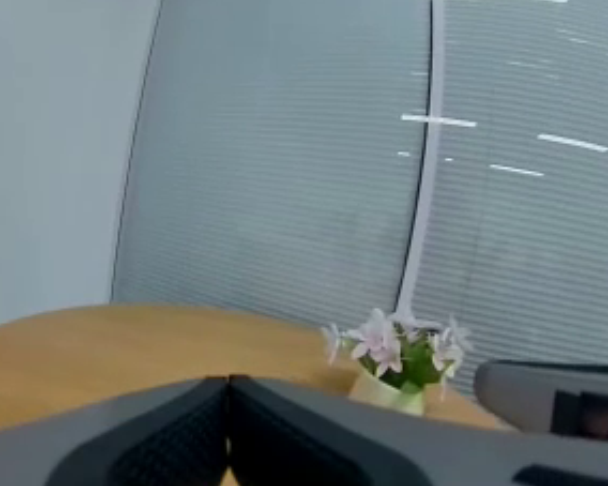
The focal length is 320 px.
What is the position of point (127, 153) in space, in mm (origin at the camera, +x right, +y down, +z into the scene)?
(-678, -354, 1100)

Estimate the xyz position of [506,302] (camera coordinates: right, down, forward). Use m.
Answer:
(0.557, 0.164, 0.854)

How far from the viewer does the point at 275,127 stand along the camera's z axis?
978 mm

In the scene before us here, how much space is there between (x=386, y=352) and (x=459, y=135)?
66.7 cm

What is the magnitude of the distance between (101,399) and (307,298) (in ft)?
2.195

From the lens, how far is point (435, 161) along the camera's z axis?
34.56 inches

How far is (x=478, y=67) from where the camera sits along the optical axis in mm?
839

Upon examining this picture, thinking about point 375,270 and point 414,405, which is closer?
point 414,405

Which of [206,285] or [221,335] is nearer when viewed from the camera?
[221,335]

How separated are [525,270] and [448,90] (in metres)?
0.531

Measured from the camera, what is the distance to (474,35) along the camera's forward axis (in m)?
0.833

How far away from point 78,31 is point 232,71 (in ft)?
2.097

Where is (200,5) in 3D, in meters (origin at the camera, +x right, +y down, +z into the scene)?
(-0.358, -0.921, 1.014)

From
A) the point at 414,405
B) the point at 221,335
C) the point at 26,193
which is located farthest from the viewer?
the point at 26,193

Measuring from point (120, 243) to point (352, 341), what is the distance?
0.994 m

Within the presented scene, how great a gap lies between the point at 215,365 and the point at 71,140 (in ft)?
3.221

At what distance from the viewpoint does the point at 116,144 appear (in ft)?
3.583

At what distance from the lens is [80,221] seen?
1.017 meters

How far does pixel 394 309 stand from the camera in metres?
0.916

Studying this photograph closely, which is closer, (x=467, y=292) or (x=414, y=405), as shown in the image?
(x=414, y=405)

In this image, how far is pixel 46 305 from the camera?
3.069 ft

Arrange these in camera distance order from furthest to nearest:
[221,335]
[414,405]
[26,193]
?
[26,193] > [221,335] > [414,405]

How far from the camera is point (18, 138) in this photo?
0.764m
